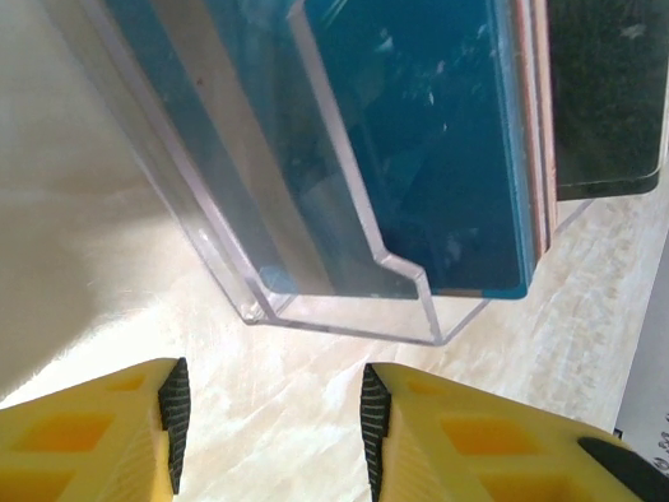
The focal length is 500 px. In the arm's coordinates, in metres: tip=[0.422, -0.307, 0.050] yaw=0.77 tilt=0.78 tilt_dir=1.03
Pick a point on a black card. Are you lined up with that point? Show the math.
Black card: pixel (612, 45)
Spot straight below the gripper: (183, 323)
Gap right in the picture ≈ 0.042 m
Gap up in the picture ≈ 0.061 m
Picture right, in the arm's axes = (cos(yaw), sin(yaw)) = (cos(0.77), sin(0.77)) = (0.718, 0.696)
Picture up, in the arm's axes = (-sin(yaw), cos(yaw)) = (-0.696, 0.718)
Move = gap right × picture right + gap up × picture up = 0.042 × (0.718, 0.696) + 0.061 × (-0.696, 0.718) = (-0.012, 0.073) m
New position = tip + move = (0.422, -0.307) + (-0.012, 0.073) = (0.410, -0.234) m
Length of the move = √((-0.012)² + 0.073²) = 0.074 m
Lined up (within 0.02 m)? 0.074 ≥ 0.02, so no
